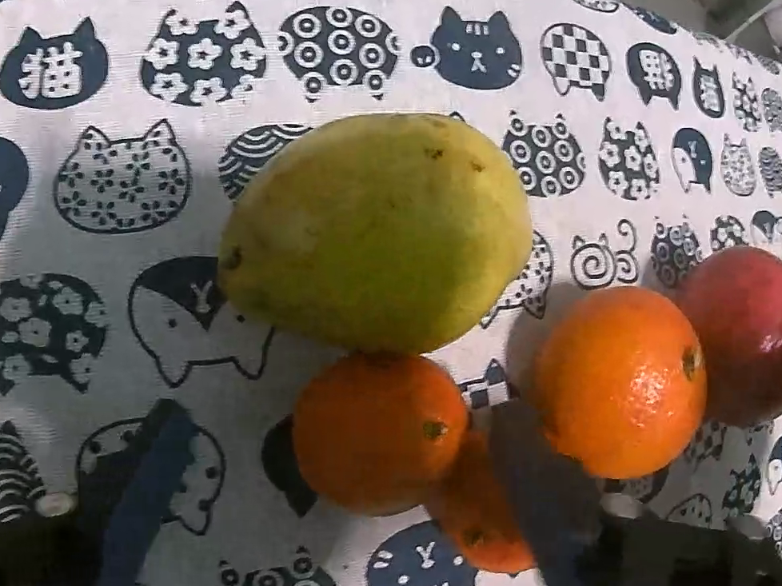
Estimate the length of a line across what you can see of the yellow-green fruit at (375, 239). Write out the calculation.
Actual span ≈ 5.2 cm
Edges: (371, 351), (380, 114)
Span in pixels = √((380 - 371)² + (351 - 114)²) = 237 px
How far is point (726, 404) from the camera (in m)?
0.133
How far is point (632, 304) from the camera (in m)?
0.125
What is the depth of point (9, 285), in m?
0.116
